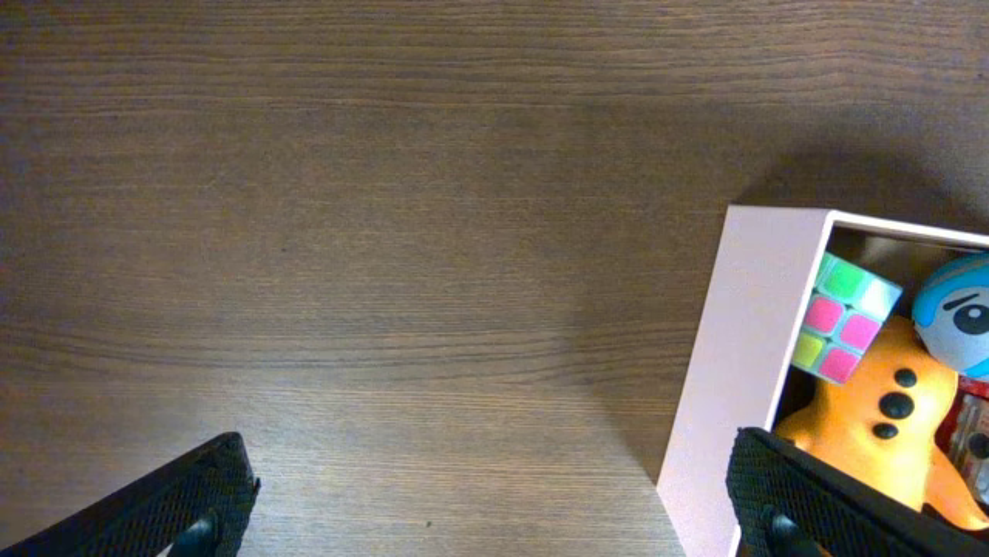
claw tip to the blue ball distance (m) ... 0.250
